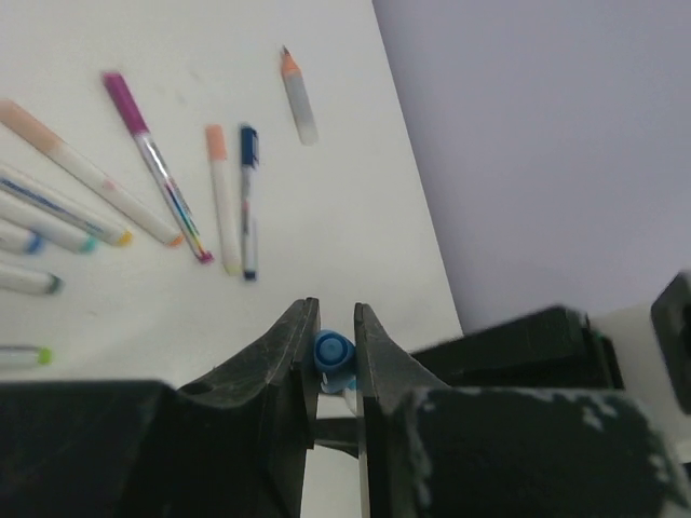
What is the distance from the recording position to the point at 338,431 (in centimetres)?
18.2

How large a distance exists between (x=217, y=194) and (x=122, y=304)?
0.118 metres

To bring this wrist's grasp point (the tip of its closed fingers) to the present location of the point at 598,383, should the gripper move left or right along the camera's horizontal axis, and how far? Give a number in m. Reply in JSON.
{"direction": "right", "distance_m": 0.101}

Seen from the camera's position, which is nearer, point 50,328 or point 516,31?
point 50,328

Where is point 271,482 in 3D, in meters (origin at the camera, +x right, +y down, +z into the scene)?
(-0.013, 0.036, 0.068)

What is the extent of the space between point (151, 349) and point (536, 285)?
0.646 meters

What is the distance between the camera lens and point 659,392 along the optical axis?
154 mm

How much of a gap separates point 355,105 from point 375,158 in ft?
0.251

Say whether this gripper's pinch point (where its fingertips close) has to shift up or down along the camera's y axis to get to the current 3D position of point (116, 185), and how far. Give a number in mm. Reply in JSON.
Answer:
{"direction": "up", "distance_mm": 65}

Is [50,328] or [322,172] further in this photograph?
[322,172]

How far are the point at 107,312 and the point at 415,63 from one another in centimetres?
67.5

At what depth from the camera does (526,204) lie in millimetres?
708

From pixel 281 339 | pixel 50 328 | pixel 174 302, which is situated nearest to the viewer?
pixel 281 339

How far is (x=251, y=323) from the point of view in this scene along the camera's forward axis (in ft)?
1.153

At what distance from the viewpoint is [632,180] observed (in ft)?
2.039

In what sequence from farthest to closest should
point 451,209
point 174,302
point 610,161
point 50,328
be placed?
point 451,209 > point 610,161 > point 174,302 > point 50,328

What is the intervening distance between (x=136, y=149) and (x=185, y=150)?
0.041 m

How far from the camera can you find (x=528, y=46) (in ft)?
2.121

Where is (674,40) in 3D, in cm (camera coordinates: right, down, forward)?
(43.2, -29.7, 55.8)

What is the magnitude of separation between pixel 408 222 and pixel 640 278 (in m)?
0.370

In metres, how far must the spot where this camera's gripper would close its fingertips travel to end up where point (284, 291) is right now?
0.250

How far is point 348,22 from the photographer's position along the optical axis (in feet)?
1.992

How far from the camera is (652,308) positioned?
0.504ft

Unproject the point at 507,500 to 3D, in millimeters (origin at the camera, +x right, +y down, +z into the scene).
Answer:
(11, 17, 29)

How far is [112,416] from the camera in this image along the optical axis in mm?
33

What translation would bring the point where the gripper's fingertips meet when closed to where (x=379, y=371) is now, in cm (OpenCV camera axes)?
(1.0, 0.6, -6.5)

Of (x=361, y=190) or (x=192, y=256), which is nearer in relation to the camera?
(x=192, y=256)
